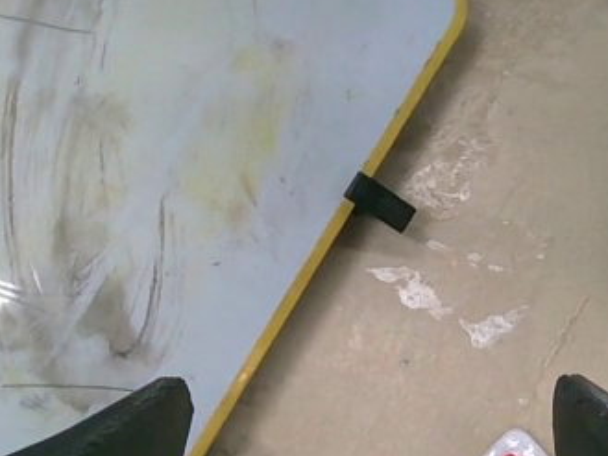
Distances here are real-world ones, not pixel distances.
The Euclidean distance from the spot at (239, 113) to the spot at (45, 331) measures 11.6 cm.
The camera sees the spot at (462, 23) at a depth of 32.4 cm.
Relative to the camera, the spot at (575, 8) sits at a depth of 33.2 cm.
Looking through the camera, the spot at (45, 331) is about 29.8 cm away.
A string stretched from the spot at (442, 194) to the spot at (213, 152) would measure 10.5 cm.
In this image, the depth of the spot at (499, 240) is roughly 31.8 cm.
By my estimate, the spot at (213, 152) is 30.6 cm from the camera.
